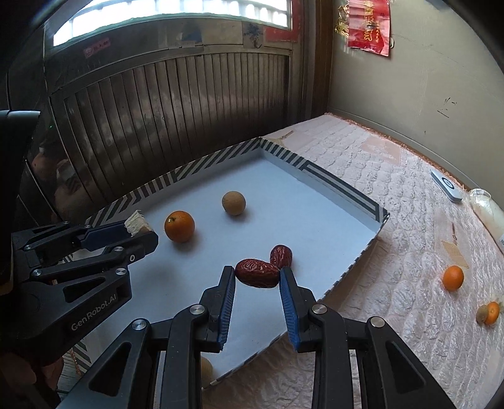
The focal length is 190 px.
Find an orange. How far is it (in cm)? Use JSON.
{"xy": [179, 225], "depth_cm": 18.0}
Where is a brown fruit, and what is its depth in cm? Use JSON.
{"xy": [254, 273], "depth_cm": 11.8}
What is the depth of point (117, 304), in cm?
7.8
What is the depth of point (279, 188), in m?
0.256
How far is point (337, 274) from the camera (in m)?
0.170
